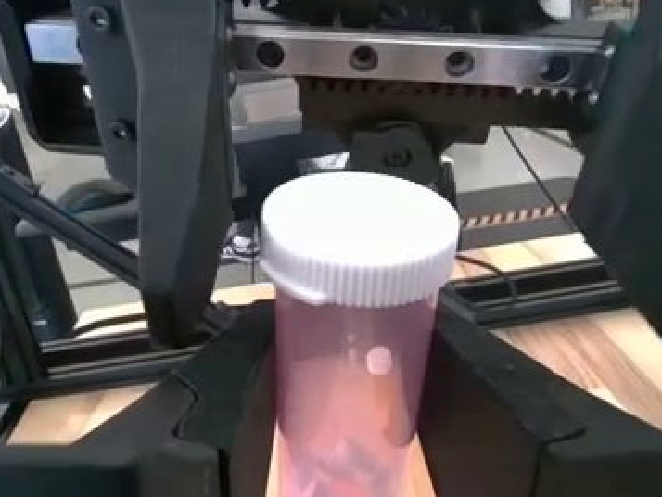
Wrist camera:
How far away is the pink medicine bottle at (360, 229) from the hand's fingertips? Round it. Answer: About 3 cm from the pink medicine bottle at (360, 229).
